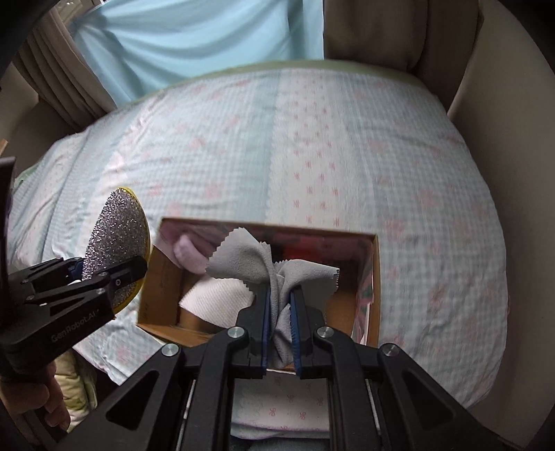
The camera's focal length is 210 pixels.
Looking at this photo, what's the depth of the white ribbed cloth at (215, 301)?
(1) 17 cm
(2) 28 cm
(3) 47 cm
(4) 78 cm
(2)
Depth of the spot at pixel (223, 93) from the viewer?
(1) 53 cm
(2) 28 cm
(1)
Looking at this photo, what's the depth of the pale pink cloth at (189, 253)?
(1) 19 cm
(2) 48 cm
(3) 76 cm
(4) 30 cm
(4)
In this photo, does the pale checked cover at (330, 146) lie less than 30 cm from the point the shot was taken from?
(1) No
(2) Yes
(1)
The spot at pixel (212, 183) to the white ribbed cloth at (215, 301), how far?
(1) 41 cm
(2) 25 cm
(2)
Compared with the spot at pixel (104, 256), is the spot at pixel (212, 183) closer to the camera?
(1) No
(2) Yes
(1)
